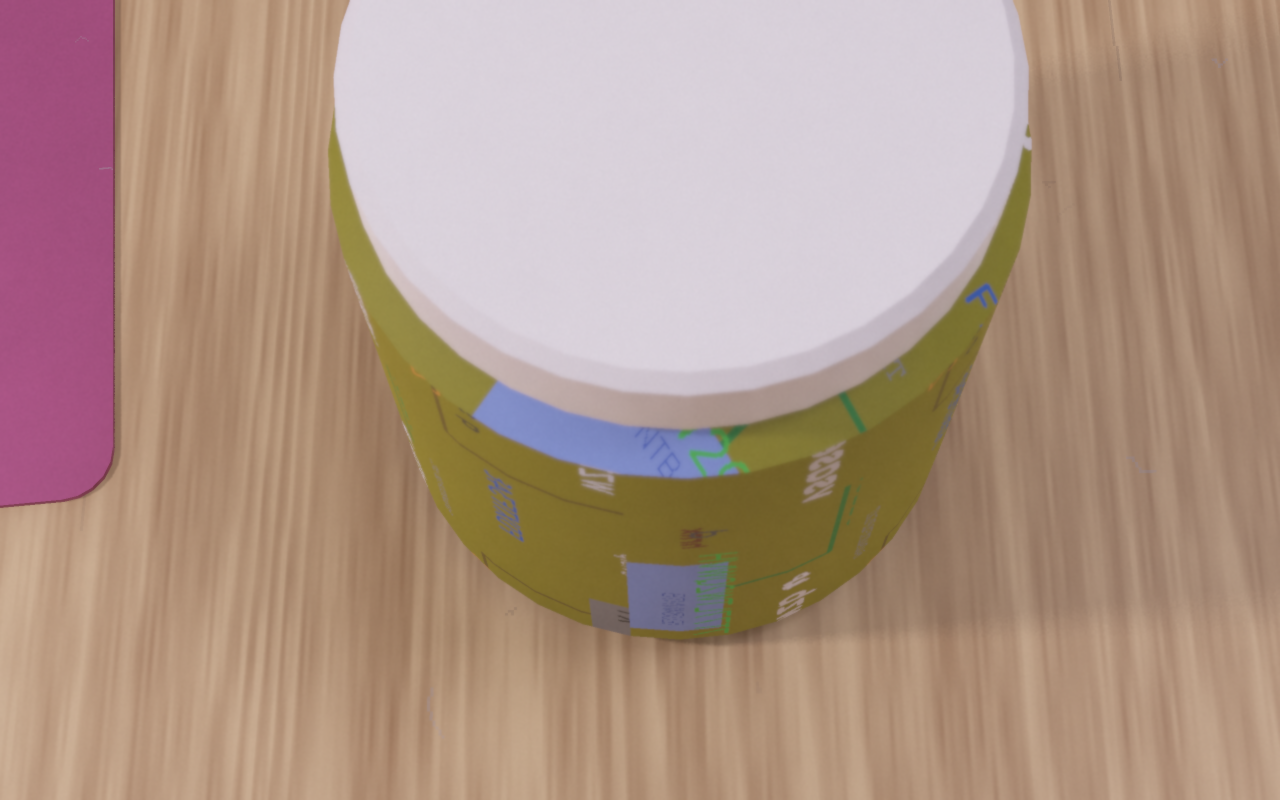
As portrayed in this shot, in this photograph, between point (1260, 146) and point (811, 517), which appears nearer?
point (811, 517)

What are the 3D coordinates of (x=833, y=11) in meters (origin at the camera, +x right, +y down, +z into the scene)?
(0.023, -0.046, 0.230)

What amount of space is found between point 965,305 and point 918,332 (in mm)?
13

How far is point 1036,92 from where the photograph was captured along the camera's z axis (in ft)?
1.132

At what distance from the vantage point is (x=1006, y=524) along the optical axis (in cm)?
31.6

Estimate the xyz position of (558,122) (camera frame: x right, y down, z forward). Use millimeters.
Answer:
(-9, -32, 225)

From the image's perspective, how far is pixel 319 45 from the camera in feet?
1.148

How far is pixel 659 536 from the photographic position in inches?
9.96

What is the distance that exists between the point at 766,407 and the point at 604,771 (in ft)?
0.332

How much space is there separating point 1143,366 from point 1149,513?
0.026m

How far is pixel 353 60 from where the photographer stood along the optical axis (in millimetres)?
228

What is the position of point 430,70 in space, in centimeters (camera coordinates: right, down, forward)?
(-2.5, -3.9, 22.7)

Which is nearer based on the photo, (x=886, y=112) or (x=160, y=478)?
(x=886, y=112)

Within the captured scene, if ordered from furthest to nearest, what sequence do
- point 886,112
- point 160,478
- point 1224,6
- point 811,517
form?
point 1224,6 → point 160,478 → point 811,517 → point 886,112

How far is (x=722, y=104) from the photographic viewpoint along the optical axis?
225 mm

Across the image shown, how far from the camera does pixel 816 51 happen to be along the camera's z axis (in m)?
0.228

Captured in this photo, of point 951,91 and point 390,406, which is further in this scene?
point 390,406

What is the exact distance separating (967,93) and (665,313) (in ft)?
0.147

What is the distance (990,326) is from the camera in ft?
1.079

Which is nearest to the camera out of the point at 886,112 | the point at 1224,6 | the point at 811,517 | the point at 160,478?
the point at 886,112

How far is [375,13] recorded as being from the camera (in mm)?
230

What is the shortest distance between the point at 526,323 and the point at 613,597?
0.079m

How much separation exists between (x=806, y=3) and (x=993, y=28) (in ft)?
0.073
